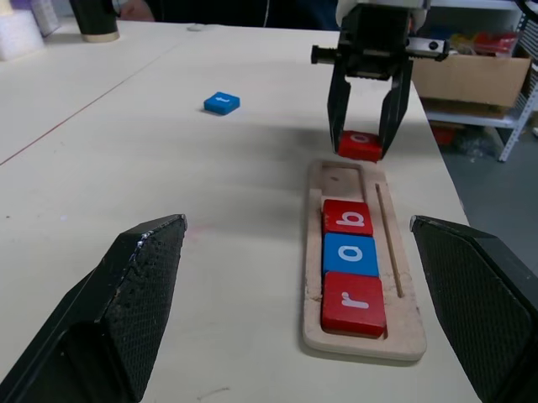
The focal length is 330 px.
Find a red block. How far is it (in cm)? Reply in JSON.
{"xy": [354, 306], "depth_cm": 17.0}
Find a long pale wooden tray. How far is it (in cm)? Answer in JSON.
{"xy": [354, 182], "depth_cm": 26.9}
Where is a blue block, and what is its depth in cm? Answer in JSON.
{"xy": [348, 253], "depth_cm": 19.9}
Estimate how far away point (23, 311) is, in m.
0.18
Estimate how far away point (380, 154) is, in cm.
24.3
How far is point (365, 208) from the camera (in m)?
0.23
